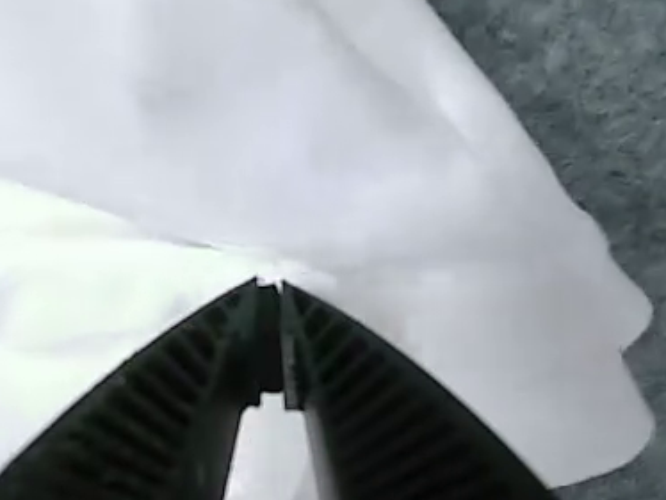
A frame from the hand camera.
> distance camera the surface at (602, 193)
0.174 m.
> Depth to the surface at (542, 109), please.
0.165 m.
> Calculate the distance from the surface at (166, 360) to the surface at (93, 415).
0.014 m.
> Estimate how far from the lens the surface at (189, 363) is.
0.113 m.
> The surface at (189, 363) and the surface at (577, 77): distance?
0.098 m.
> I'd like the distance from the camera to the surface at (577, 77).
0.161 m.
